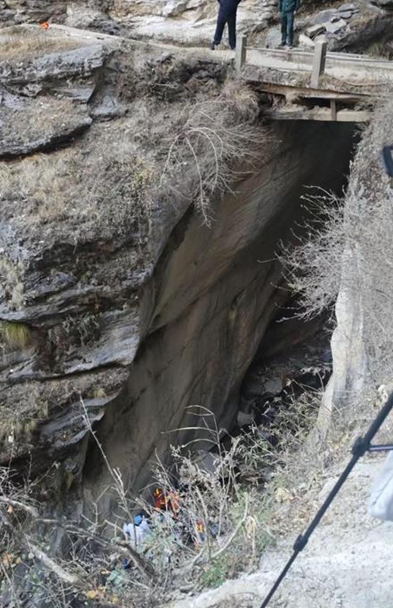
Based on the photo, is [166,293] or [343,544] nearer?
[343,544]

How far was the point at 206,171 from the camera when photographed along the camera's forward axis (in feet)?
31.5

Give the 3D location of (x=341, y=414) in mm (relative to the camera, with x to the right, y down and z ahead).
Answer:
(1538, 1178, 6793)

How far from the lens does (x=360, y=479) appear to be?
189 inches

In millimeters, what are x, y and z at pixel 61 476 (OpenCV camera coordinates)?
(-1936, 2461, 9061)

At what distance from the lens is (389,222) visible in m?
7.81

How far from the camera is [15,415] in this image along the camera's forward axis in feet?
28.4

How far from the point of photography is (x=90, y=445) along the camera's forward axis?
31.9 feet

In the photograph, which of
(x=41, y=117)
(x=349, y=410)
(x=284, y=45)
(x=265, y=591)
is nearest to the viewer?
(x=265, y=591)

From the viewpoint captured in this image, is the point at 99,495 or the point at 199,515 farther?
the point at 99,495

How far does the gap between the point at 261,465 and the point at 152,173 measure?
5.18 meters

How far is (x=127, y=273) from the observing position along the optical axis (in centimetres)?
892

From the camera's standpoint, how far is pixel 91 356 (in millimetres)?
9059

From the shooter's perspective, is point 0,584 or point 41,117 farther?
point 41,117

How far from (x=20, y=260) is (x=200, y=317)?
4.29 meters

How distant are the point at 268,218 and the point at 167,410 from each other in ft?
12.9

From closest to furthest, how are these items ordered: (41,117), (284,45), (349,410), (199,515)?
(199,515) → (349,410) → (41,117) → (284,45)

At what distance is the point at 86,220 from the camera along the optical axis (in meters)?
8.68

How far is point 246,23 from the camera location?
11.7m

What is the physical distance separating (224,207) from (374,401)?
514 cm

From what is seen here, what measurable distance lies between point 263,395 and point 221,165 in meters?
6.12

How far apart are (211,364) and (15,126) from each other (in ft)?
19.2

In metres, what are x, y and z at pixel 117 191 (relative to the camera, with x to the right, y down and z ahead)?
(-1.08, -1.54, 8.90)
